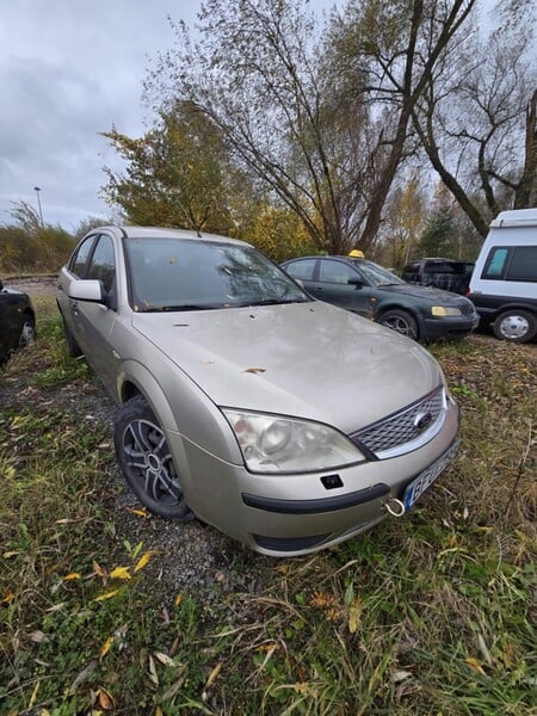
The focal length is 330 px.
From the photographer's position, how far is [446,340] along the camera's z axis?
4.52 m

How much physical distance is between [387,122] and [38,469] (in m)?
13.1

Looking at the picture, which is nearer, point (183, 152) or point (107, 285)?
point (107, 285)

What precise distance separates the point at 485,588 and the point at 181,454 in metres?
1.44

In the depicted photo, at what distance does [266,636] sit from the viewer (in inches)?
50.1

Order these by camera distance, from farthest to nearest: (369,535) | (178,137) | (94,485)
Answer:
(178,137) > (94,485) > (369,535)

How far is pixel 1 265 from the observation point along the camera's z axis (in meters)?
15.0

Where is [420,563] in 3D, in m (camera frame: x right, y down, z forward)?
(0.70, 0.95, 1.50)

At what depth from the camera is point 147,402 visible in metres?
1.62

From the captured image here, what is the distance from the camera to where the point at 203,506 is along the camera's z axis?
133cm

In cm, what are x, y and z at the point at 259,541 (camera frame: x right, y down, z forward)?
(-3, 71, 126)

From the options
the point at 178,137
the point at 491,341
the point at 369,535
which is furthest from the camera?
the point at 178,137

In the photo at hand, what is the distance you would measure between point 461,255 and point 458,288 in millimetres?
23246

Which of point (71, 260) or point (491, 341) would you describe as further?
point (491, 341)

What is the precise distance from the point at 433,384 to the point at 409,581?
90 centimetres

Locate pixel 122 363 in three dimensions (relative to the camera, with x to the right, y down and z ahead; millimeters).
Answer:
(-802, 29, 1788)

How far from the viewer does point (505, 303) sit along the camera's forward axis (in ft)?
17.6

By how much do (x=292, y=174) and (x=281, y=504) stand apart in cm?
1176

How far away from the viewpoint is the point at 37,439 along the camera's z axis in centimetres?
236

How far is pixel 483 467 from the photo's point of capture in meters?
2.07

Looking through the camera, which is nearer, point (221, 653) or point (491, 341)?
point (221, 653)

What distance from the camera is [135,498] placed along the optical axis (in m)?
1.90

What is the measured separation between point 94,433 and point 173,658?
164cm
